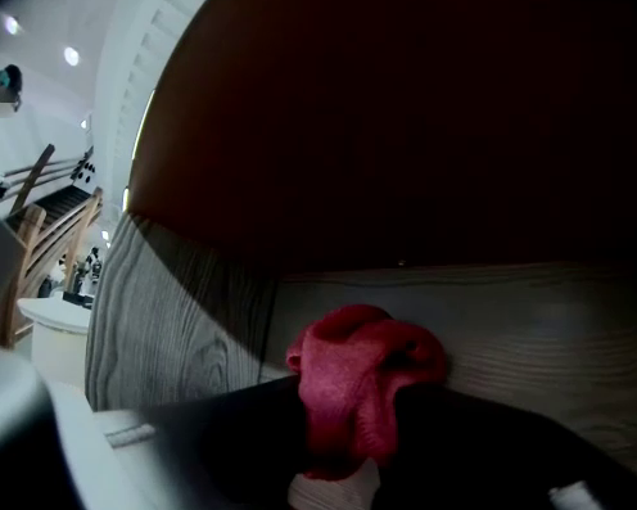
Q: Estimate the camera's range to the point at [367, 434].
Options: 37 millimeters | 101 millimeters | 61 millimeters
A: 61 millimeters
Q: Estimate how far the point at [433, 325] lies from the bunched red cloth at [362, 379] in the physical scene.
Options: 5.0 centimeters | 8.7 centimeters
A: 5.0 centimeters
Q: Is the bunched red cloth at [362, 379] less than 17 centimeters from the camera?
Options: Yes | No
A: Yes
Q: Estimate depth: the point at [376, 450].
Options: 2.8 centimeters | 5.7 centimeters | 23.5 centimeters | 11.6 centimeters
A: 5.7 centimeters
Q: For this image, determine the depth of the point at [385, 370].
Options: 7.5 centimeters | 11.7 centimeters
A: 7.5 centimeters
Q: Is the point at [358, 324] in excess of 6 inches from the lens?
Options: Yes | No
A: No
